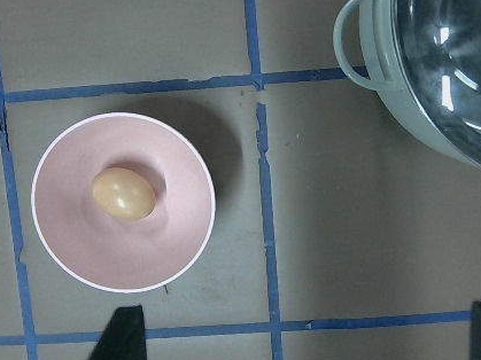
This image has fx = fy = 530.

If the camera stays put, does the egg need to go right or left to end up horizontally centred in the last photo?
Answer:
right
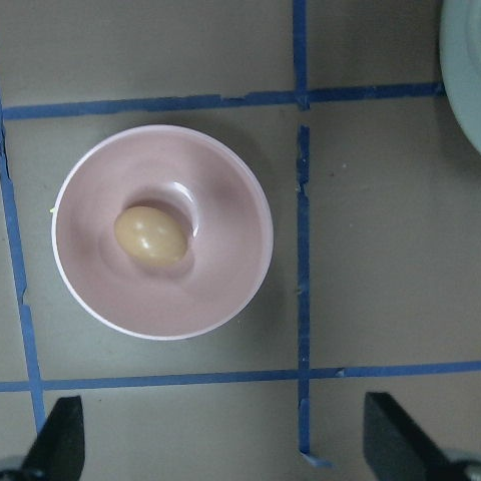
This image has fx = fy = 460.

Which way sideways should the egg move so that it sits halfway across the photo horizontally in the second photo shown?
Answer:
right
